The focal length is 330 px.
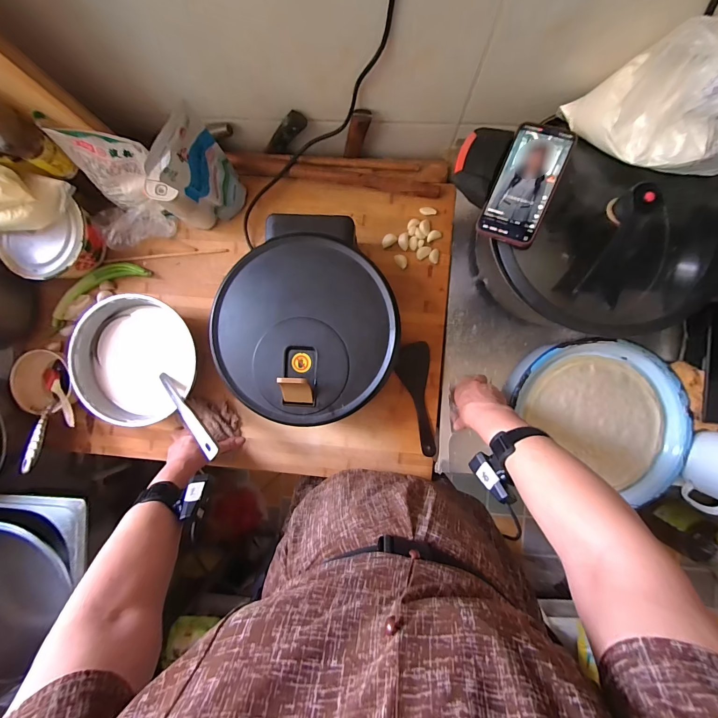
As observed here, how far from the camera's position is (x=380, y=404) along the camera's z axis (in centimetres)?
62.9

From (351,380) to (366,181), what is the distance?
1.238 feet

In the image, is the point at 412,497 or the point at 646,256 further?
the point at 646,256

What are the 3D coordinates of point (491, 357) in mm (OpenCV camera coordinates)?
(245, -3, 617)

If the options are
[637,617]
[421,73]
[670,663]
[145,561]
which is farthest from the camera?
[421,73]

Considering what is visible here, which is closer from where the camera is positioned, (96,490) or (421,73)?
(421,73)

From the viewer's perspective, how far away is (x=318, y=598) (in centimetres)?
26.5

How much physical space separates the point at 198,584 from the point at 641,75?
1.633m

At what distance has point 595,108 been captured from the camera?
0.430 metres

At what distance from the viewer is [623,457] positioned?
597 millimetres

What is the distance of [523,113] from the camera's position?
493 mm

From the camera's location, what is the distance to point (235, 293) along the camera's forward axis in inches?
20.16

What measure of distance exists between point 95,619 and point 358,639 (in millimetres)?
259

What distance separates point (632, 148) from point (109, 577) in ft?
2.553

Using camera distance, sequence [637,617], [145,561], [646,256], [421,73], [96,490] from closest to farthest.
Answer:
1. [637,617]
2. [145,561]
3. [421,73]
4. [646,256]
5. [96,490]

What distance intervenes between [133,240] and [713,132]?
86.6 cm

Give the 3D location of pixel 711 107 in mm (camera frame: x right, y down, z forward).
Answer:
(363, -259, 344)

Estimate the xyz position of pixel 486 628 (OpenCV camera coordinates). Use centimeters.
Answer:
(8.5, 17.8, 22.1)

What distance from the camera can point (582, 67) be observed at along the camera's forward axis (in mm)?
430

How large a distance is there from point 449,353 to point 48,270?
0.729 meters

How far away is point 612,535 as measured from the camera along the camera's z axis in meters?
0.289

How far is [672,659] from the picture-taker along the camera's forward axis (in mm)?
204

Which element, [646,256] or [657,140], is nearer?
[657,140]
